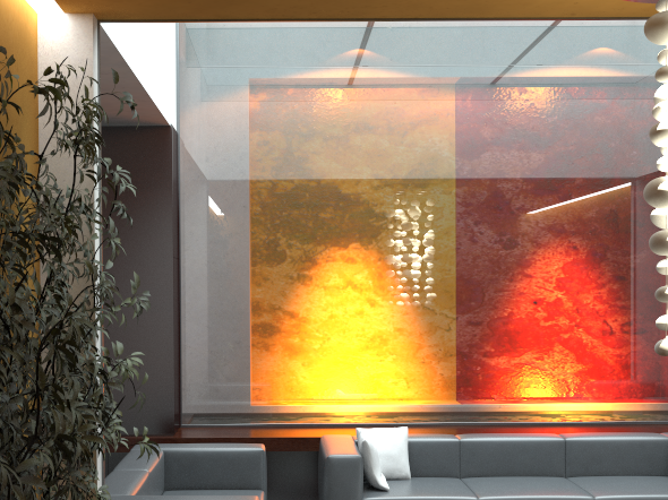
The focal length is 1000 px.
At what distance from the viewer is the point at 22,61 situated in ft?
14.0

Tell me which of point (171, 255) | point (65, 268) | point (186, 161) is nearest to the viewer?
point (65, 268)

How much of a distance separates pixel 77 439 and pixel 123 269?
16.2ft

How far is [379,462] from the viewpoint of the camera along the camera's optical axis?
22.9 feet

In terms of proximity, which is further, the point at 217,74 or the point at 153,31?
the point at 217,74

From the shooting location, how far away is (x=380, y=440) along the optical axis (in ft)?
23.0

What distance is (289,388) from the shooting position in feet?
26.9

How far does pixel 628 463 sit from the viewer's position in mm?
7218

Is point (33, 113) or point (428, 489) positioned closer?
point (33, 113)

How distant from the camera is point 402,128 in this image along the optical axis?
27.3ft

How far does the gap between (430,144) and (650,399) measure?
9.11 ft

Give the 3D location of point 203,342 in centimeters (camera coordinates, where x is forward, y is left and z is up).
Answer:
(818, 107, -76)

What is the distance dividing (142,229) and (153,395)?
1.29 meters

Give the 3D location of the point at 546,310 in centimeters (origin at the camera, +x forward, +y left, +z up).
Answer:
(834, -174, -50)

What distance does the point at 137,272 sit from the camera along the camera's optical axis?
7.69 meters

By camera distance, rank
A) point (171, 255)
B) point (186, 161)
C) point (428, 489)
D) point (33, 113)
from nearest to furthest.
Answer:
point (33, 113) → point (428, 489) → point (171, 255) → point (186, 161)

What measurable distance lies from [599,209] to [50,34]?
521 centimetres

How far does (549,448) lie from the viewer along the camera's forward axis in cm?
719

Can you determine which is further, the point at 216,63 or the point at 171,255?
the point at 216,63

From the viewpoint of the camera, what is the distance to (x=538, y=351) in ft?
27.3

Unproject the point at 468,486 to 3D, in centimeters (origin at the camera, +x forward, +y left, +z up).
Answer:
(687, -92, -163)

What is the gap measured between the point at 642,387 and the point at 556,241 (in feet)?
4.59

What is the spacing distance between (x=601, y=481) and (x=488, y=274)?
2027 mm
